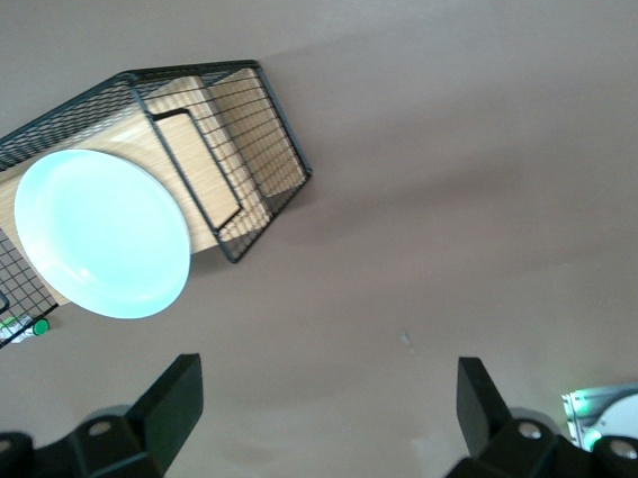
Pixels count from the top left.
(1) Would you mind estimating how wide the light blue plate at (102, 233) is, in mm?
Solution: Probably around 187mm.
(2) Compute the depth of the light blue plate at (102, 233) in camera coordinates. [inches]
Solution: Estimated at 17.7in.
